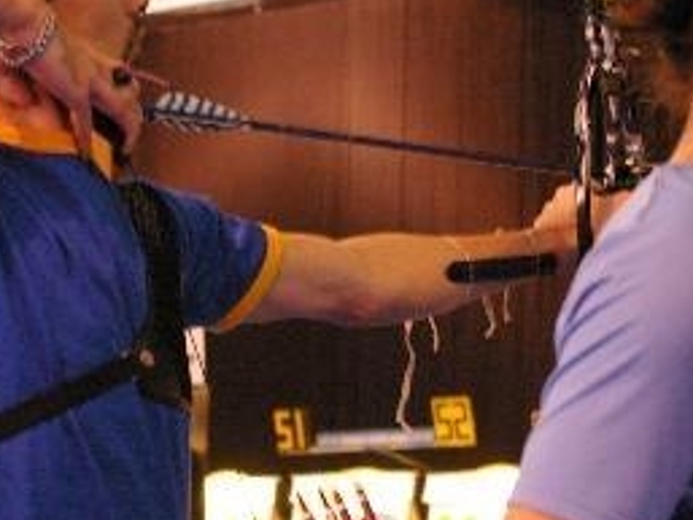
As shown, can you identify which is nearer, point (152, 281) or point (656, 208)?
point (656, 208)

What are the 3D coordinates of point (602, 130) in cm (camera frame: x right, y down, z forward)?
(22, -11, 188)

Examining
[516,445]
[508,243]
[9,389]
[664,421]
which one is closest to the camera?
[664,421]

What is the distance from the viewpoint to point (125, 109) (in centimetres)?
175

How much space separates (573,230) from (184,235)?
475mm

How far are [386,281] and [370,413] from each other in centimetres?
774

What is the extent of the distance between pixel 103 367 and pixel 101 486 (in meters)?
0.09

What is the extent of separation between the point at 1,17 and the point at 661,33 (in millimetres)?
623

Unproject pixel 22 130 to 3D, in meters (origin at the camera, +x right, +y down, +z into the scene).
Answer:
(-0.26, -0.11, 1.78)

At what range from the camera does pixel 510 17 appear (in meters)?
9.87

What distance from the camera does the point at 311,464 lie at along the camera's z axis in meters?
9.99

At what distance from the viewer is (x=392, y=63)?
10265 mm

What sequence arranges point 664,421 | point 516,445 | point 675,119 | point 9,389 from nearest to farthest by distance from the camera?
1. point 664,421
2. point 675,119
3. point 9,389
4. point 516,445

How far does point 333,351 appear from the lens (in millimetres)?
10061

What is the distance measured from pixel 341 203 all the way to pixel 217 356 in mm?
944

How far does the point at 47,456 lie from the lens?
65.0 inches

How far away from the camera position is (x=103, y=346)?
1.70 metres

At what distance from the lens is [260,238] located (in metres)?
2.06

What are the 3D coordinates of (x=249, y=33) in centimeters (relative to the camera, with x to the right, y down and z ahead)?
(-48, -112, 1080)

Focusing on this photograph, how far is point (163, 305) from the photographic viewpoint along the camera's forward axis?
181 centimetres

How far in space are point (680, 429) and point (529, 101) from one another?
8698 mm

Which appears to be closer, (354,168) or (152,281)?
(152,281)

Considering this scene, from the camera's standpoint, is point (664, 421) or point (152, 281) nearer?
point (664, 421)
